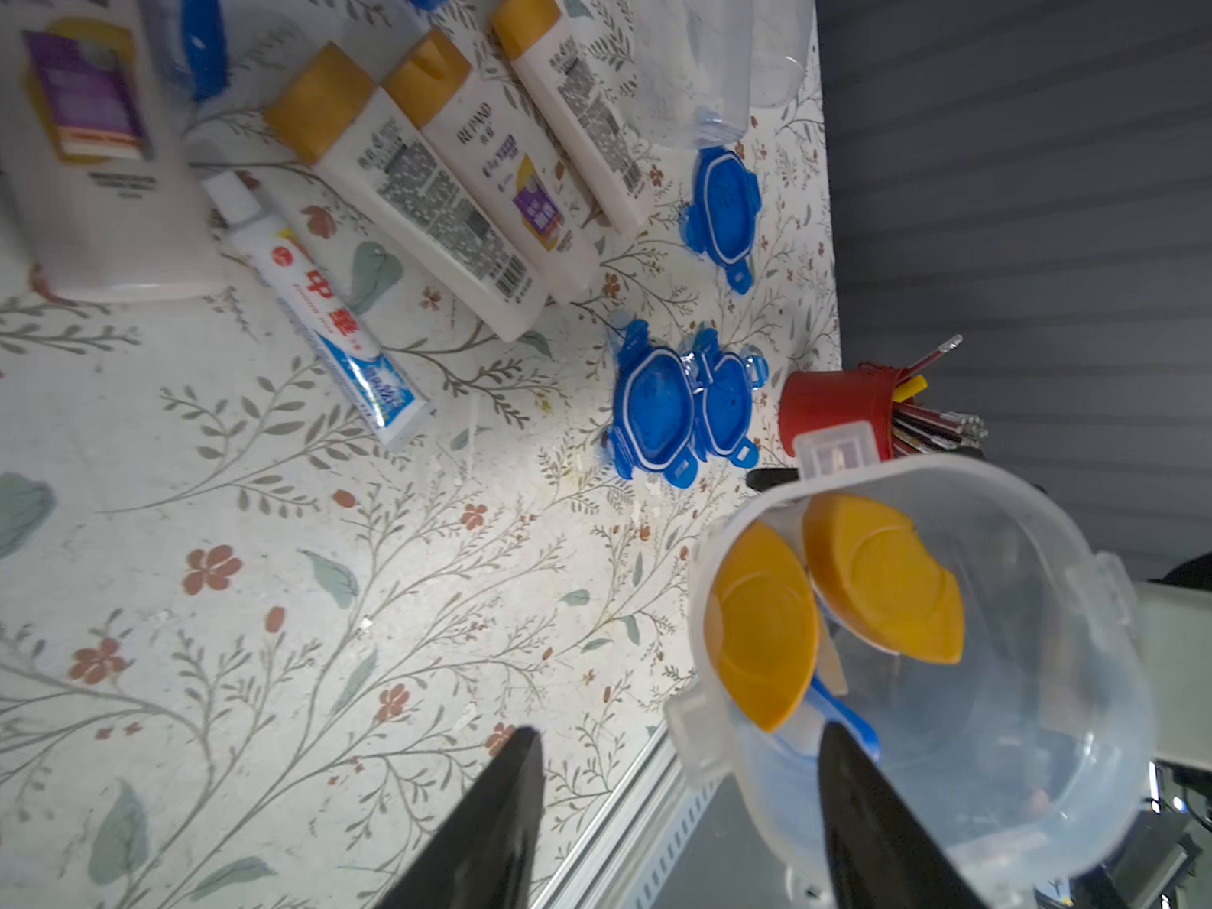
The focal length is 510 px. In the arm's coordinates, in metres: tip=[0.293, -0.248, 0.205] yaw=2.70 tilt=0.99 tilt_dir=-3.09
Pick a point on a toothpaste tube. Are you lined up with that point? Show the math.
Toothpaste tube: at (264, 240)
Where the gripper would land if lowered vertically: (300, 575)
Error right in the image: about -0.014 m
Error up in the image: about 0.115 m
Image right, in the arm's axes = (cos(yaw), sin(yaw)) = (cos(2.70), sin(2.70)) = (-0.904, 0.427)
Image up, in the arm's axes = (-sin(yaw), cos(yaw)) = (-0.427, -0.904)
Move = error right * image right + error up * image up = -0.014 * (-0.904, 0.427) + 0.115 * (-0.427, -0.904) = (-0.036, -0.110) m
New position = tip + move = (0.293, -0.248) + (-0.036, -0.110) = (0.257, -0.358) m
Length of the move = sqrt((-0.036)^2 + (-0.110)^2) = 0.116 m
Lined up (within 0.02 m)? 0.116 >= 0.02, so no
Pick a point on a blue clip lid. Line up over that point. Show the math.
Blue clip lid: at (722, 212)
Where the gripper would land if lowered vertically: (300, 575)
Error right in the image: about 0.304 m
Error up in the image: about 0.221 m
Image right, in the arm's axes = (cos(yaw), sin(yaw)) = (cos(2.70), sin(2.70)) = (-0.904, 0.427)
Image up, in the arm's axes = (-sin(yaw), cos(yaw)) = (-0.427, -0.904)
Move = error right * image right + error up * image up = 0.304 * (-0.904, 0.427) + 0.221 * (-0.427, -0.904) = (-0.369, -0.070) m
New position = tip + move = (0.293, -0.248) + (-0.369, -0.070) = (-0.076, -0.318) m
Length of the move = sqrt((-0.369)^2 + (-0.070)^2) = 0.376 m
Lined up before moving (within 0.02 m)? 0.376 >= 0.02, so no
